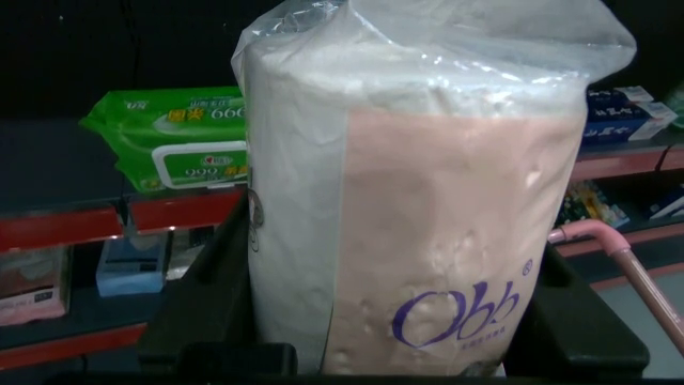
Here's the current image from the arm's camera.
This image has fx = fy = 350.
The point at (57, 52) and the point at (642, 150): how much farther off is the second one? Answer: 105 millimetres.
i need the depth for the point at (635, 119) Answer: 563 millimetres.
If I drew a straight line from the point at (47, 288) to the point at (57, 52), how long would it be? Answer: 434 millimetres.
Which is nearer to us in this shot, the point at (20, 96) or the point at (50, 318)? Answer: The point at (20, 96).
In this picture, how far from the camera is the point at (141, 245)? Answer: 717 millimetres.
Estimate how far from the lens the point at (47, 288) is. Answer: 650 millimetres.
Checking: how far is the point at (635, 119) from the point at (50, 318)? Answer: 1076 millimetres.
